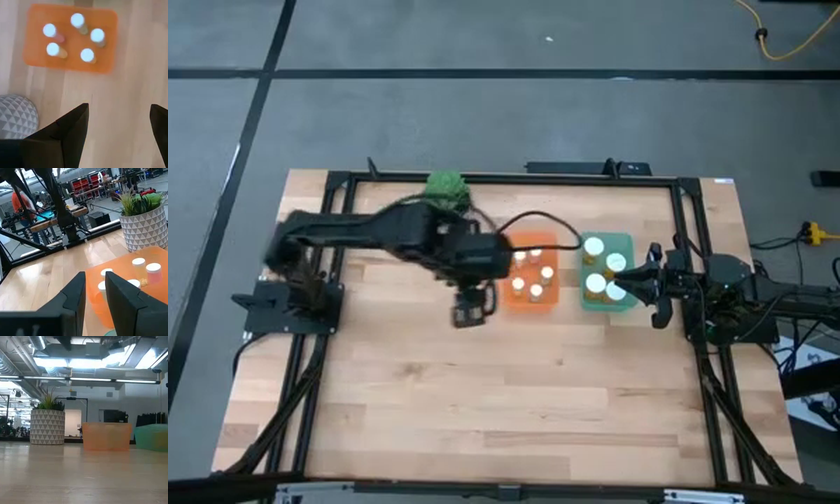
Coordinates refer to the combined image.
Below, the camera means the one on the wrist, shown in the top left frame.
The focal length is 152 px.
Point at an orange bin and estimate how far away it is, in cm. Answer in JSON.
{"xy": [107, 59], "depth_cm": 35.8}
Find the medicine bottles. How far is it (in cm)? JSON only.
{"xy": [87, 55], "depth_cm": 29.7}
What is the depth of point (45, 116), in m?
0.371
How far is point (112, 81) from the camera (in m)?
0.359
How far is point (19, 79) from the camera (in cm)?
37.5
